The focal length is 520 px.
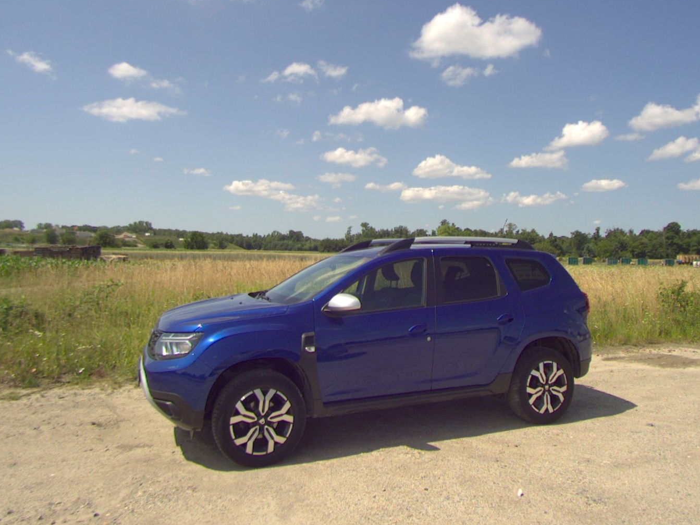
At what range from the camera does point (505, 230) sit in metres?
5.34

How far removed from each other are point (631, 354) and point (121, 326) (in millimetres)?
8038

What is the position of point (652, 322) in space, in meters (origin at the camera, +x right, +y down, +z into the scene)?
(5.93, 1.13, 10.18)

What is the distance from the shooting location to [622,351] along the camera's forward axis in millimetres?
8747

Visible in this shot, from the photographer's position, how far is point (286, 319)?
3.93 metres

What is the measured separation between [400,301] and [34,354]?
4.30 metres

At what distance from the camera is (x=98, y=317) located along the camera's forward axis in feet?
25.2

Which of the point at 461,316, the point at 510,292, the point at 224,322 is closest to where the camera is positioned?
the point at 224,322

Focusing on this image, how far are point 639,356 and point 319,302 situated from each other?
21.5ft

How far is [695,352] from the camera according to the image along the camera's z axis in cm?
885

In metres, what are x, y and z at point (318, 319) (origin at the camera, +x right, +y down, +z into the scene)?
(-0.25, 0.43, 4.02)

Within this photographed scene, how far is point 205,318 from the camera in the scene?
383cm

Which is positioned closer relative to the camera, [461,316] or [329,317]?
[329,317]

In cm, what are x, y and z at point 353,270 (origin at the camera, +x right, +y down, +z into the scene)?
(2, 6, 432)

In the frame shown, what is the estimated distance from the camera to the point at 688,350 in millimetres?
9007

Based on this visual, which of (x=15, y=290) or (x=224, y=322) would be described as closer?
(x=224, y=322)

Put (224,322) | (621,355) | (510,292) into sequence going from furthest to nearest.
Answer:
1. (621,355)
2. (510,292)
3. (224,322)

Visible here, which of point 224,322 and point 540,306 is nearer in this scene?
point 224,322

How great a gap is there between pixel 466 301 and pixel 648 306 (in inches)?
320

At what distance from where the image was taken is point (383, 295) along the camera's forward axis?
18.2 feet

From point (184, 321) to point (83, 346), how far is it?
10.6ft

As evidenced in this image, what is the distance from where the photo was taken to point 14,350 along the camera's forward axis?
594cm

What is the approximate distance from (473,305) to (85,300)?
693cm
